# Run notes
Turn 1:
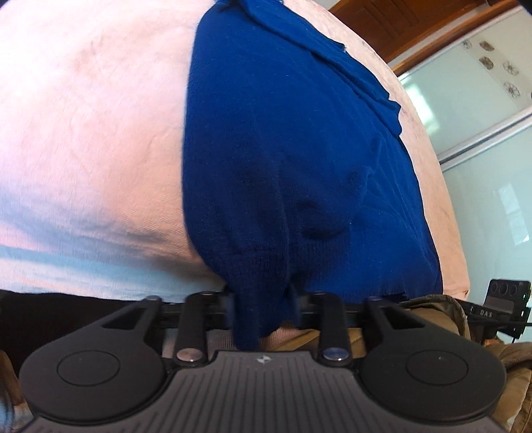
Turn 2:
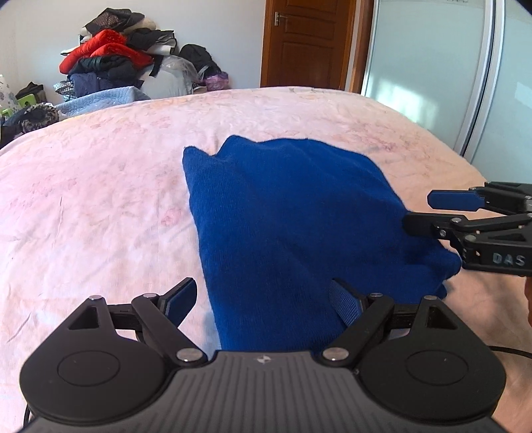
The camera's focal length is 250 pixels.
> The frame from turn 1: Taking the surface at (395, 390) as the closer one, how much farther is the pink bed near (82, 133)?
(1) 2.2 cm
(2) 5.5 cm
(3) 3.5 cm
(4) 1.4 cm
(2) 5.5 cm
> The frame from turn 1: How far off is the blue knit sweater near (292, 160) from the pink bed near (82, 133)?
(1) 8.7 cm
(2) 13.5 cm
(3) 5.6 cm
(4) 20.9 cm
(2) 13.5 cm
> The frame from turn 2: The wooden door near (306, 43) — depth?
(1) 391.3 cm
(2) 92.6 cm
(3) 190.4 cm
(3) 190.4 cm
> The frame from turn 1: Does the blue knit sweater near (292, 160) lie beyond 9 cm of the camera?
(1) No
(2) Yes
(2) Yes
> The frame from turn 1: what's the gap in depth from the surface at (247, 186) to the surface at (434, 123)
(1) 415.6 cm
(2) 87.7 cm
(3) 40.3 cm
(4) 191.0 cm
(2) 87.7 cm
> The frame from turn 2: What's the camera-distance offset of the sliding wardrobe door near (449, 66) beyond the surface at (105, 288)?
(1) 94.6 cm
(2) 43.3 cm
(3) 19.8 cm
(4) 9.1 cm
(2) 43.3 cm
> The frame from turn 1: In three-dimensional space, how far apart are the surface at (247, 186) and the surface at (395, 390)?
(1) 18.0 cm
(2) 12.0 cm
(2) 12.0 cm
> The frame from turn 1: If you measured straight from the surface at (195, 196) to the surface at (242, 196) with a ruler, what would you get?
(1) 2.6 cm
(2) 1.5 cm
(1) 2.6 cm
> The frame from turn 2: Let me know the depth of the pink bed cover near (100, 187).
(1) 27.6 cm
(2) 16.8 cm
(1) 27.6 cm
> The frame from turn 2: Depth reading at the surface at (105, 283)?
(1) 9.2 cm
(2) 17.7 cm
(2) 17.7 cm
